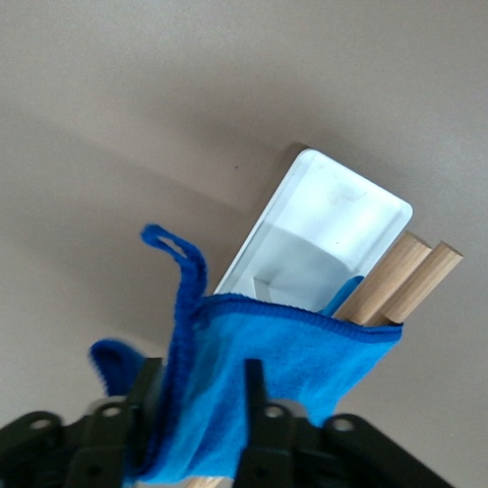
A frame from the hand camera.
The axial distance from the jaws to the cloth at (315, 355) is 2.6 centimeters.
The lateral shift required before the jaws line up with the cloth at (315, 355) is 5.3 centimeters right.
